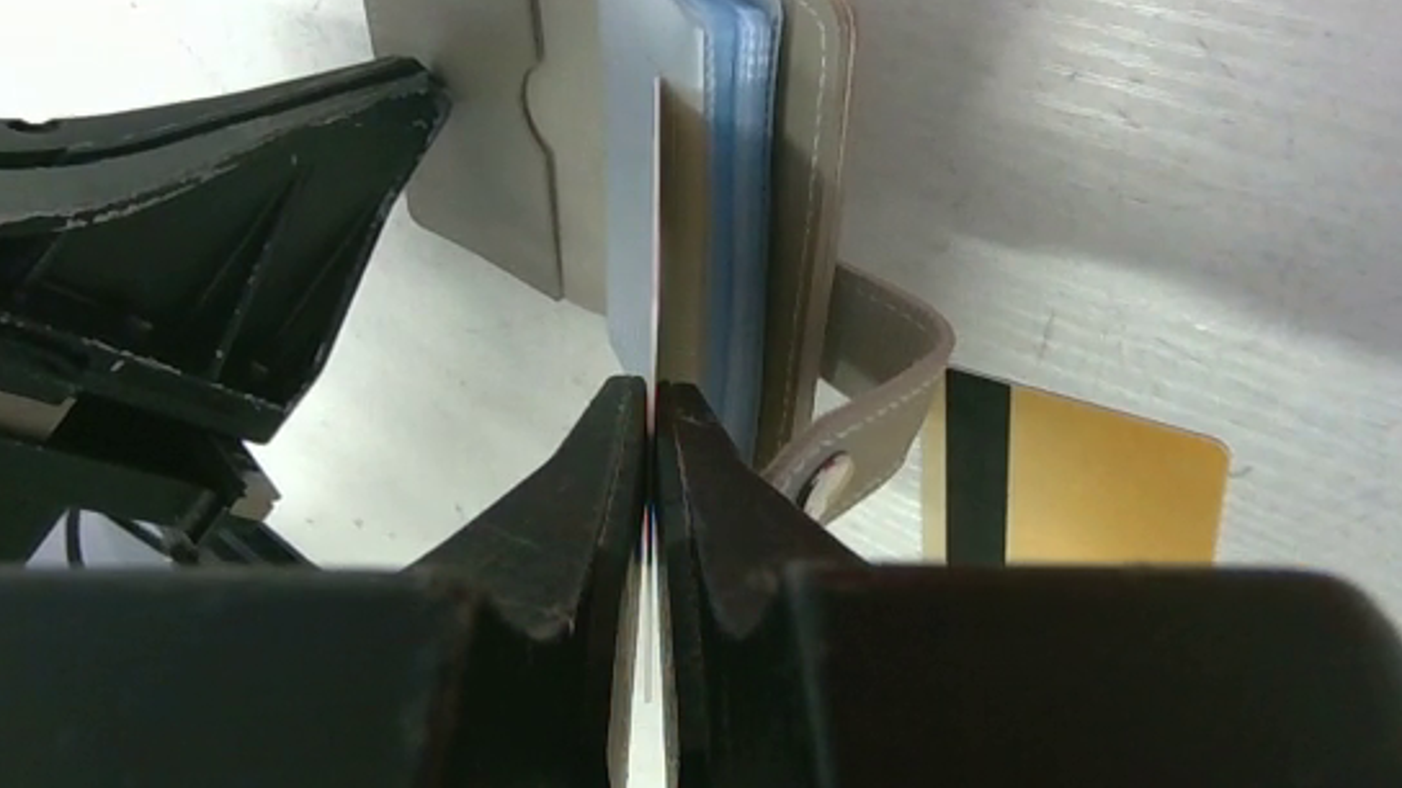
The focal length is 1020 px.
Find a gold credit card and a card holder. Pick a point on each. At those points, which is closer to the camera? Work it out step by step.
Gold credit card: at (1039, 477), depth ~ 18.6 cm
Card holder: at (506, 27), depth ~ 21.8 cm
Compare the depths: 18.6 < 21.8
Closer: gold credit card
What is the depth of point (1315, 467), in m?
0.152
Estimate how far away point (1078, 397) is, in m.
0.173
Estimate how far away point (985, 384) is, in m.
0.184
